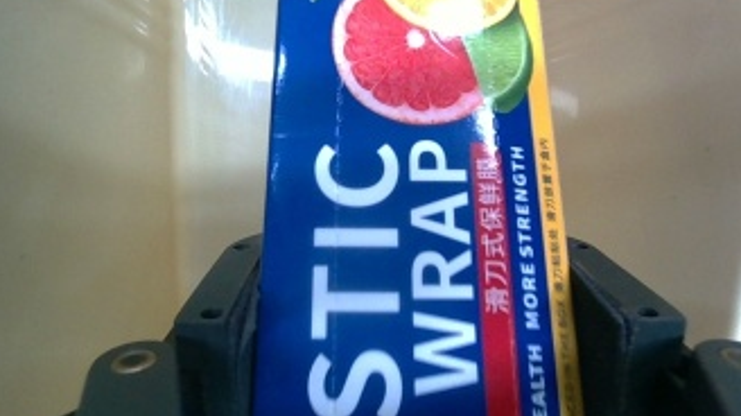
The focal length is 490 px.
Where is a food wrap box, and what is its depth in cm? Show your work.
Pixel: (419, 408)
Edges: (265, 237), (565, 237)
Span in the image = 565 - 265 = 300 px
Real span ≈ 5.0 cm
Depth = focal length * real span / span in the image = 490 * 5.0 / 300 = 8.2 cm
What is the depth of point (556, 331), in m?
0.079
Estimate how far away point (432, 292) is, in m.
0.079
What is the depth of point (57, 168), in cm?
11.5
